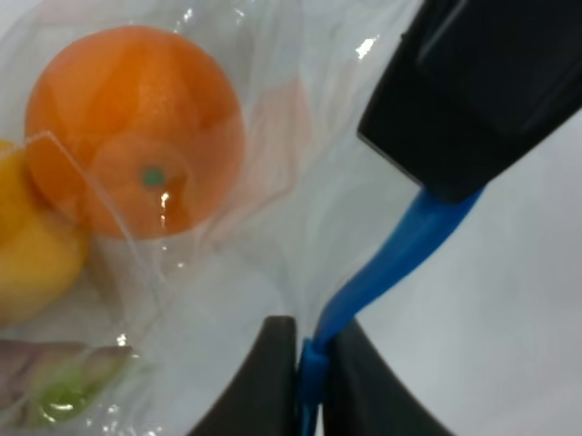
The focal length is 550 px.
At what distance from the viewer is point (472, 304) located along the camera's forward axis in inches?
8.20

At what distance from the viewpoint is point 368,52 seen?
9.60 inches

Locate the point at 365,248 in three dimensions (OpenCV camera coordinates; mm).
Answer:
(28, 11, 222)

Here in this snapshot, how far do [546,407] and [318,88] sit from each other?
154 millimetres

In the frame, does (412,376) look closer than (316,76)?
Yes

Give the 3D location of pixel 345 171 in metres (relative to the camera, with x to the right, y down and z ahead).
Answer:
(0.021, -0.021, 0.232)

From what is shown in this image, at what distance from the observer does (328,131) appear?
0.237 metres

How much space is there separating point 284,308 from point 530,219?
102 millimetres

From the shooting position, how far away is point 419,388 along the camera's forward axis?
3.56 inches

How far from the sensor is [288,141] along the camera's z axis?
238 millimetres

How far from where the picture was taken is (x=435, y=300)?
0.687 feet

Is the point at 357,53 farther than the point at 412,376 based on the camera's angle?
Yes

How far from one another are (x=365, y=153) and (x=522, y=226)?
0.068 m

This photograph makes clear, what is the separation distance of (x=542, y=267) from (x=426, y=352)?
0.055 m

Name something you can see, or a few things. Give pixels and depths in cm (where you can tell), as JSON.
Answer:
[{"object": "bag", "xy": [273, 208], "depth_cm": 23.0}, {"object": "eggplant", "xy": [54, 396]}, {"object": "yellow fruit", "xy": [28, 263]}]

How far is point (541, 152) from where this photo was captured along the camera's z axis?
0.223 m

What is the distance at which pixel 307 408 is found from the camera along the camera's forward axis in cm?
10.6

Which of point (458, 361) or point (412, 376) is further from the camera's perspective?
point (458, 361)
